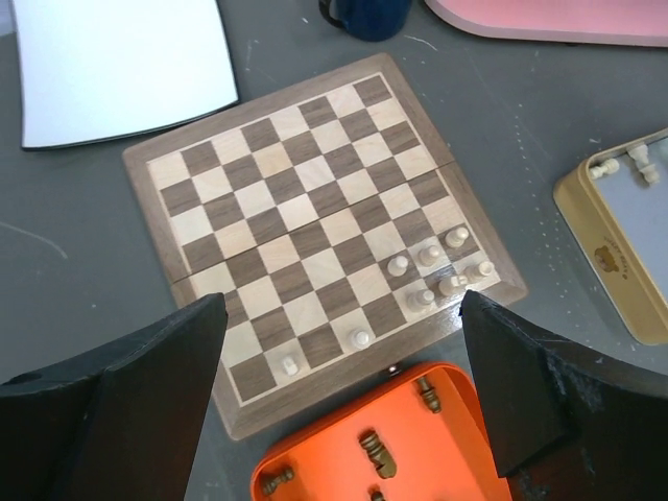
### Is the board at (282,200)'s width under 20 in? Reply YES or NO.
YES.

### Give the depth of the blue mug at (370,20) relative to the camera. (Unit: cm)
43.1

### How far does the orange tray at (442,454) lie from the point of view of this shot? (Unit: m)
0.348

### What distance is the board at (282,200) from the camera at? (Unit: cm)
37.9

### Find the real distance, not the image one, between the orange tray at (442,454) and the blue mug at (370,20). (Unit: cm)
43.2

